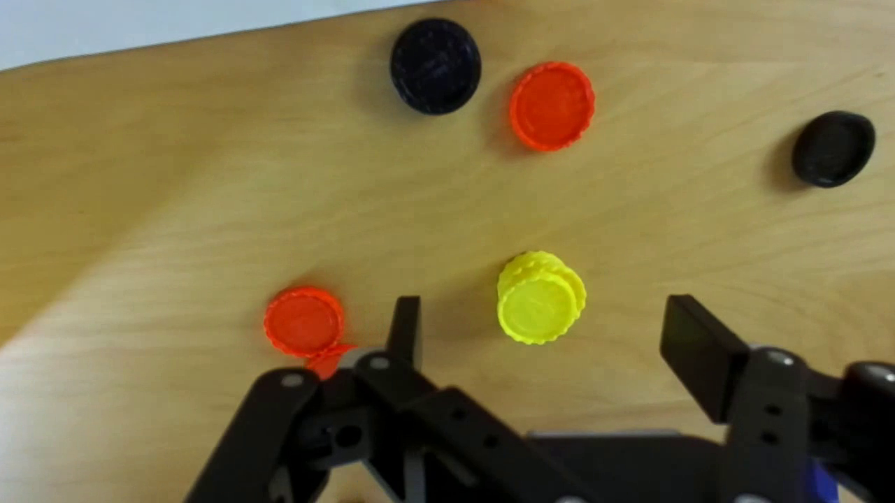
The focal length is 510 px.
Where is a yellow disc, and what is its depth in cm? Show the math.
Location: (535, 302)
Opposite edges: (506, 331), (569, 286)
Apparent span = √((569 − 506)² + (331 − 286)²) = 77 px
Physical span ≈ 3.2 cm
Depth = focal length × physical span / apparent span = 510 × 3.2 / 77 = 21.2 cm
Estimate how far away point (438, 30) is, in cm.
17.1
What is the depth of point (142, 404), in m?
0.223
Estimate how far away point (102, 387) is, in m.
0.216
